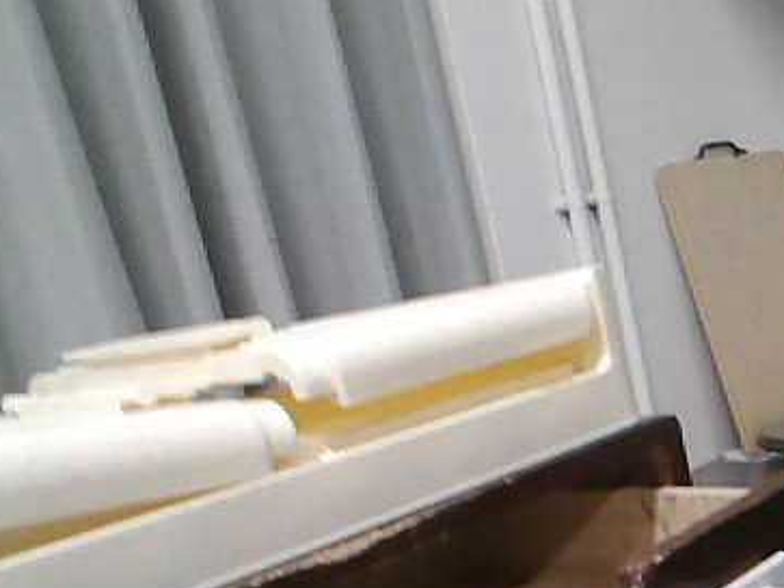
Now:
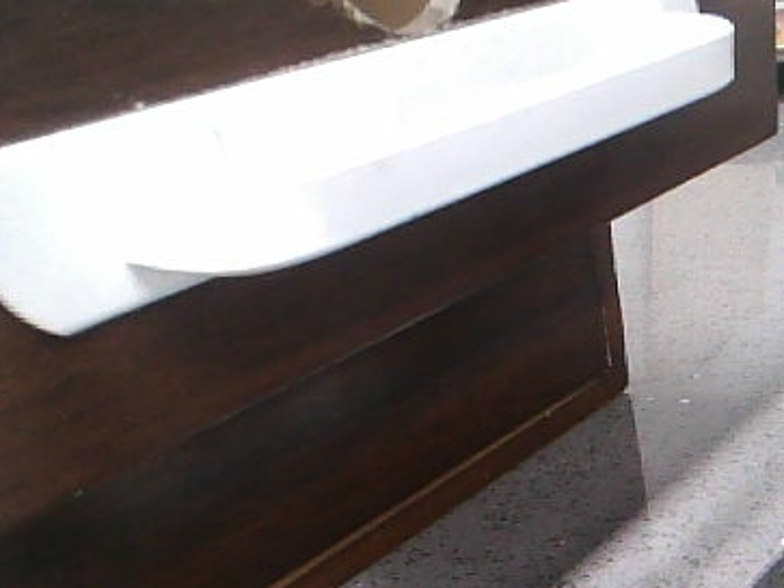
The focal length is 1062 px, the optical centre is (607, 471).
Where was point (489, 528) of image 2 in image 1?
out of view
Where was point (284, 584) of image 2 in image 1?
out of view
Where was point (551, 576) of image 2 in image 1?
out of view
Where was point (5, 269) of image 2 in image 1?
out of view
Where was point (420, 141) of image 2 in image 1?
out of view
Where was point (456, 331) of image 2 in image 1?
out of view
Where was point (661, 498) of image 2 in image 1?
out of view
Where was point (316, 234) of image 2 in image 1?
out of view
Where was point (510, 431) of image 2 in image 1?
out of view
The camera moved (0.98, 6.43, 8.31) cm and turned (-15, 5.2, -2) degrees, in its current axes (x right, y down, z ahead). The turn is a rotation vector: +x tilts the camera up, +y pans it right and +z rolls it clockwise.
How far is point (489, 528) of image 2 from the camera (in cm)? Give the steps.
In image 1: out of view, so can't triangulate
Depth ≈ 38.0 cm
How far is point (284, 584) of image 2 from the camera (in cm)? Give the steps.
In image 1: out of view, so can't triangulate
Depth ≈ 33.9 cm
